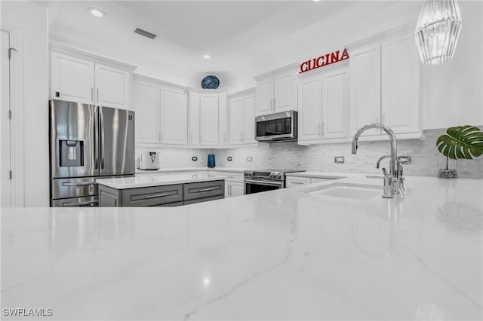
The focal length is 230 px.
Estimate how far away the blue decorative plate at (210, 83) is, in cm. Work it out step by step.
Endpoints: (201, 82), (220, 82)
Actual span ≈ 40.6 cm
Apparent span = 220 − 201 = 19 px
Distance = focal length × actual span ÷ apparent span = 230 × 40.6 ÷ 19 = 491.5 cm
